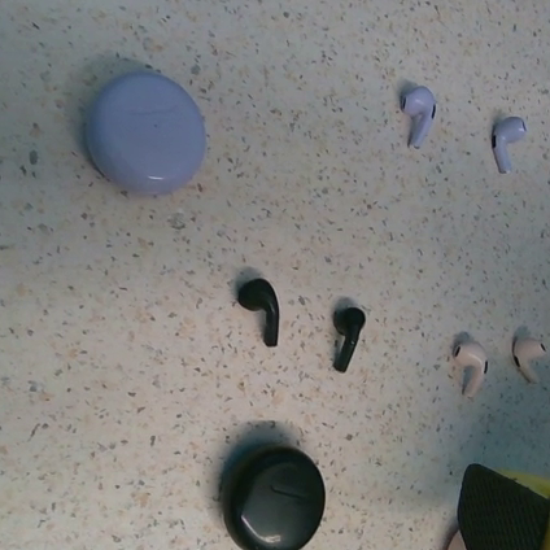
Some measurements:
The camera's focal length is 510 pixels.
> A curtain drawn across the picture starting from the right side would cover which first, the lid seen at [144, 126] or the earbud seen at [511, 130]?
the earbud
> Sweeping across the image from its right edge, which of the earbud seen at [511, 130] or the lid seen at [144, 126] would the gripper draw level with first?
the earbud
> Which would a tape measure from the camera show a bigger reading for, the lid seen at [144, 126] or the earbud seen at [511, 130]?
the earbud
